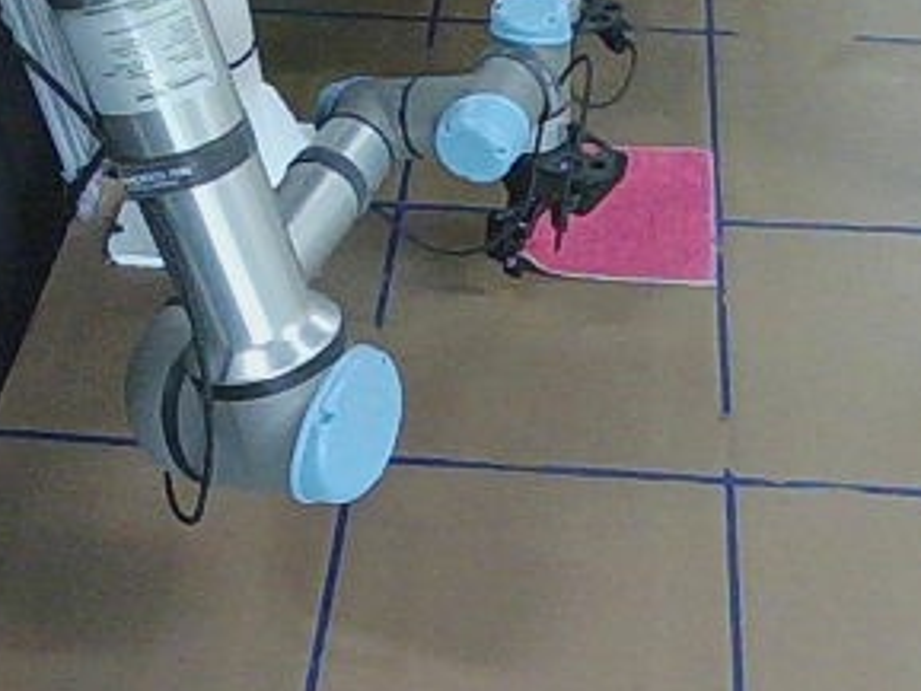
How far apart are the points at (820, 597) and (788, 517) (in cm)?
9.8
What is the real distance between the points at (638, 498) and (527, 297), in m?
0.314
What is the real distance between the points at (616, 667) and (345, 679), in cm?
25.7
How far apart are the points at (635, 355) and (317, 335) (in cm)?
59.9
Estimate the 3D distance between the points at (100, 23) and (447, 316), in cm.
72.9
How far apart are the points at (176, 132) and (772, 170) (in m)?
0.987
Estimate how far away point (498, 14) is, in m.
1.095
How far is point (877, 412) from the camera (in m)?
1.284
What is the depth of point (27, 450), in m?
1.255
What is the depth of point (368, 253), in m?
1.426
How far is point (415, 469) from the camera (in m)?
1.240
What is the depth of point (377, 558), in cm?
118.2
